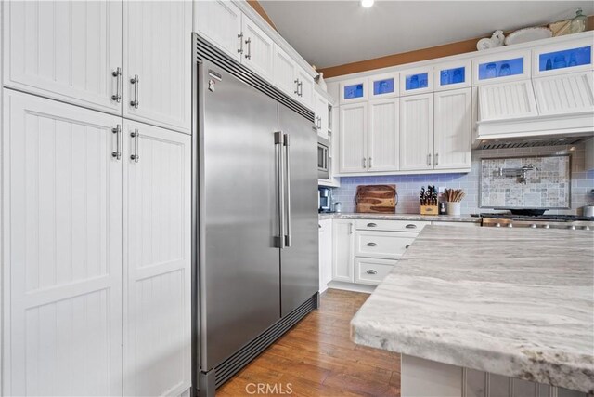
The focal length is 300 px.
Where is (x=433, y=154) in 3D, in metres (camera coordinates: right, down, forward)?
(1.54, -0.49, 3.39)

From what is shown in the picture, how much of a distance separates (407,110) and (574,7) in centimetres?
168

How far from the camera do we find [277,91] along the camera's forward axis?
2.34 m

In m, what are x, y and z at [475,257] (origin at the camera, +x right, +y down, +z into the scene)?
(0.50, 0.16, 0.85)

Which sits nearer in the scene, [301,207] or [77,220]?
[77,220]

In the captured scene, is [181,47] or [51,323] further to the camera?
[181,47]

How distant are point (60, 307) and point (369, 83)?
3591 millimetres

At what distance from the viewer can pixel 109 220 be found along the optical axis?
116cm

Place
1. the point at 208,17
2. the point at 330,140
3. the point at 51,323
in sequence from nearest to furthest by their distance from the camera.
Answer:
1. the point at 51,323
2. the point at 208,17
3. the point at 330,140

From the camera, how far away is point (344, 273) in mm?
3443

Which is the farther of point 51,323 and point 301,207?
point 301,207

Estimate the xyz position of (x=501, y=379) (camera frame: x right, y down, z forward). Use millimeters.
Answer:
(306, 270, 450)

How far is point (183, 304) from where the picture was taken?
4.89 feet

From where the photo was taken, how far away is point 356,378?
1789 mm

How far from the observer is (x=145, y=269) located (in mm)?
1304

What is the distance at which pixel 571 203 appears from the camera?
10.1ft

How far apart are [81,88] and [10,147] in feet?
1.01

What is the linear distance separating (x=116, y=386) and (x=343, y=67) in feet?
13.0

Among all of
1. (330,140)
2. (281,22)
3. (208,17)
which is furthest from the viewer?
(330,140)

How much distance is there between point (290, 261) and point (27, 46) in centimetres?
191

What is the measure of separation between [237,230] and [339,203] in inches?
96.6

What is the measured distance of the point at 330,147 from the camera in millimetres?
3818

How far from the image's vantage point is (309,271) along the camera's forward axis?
2.73m
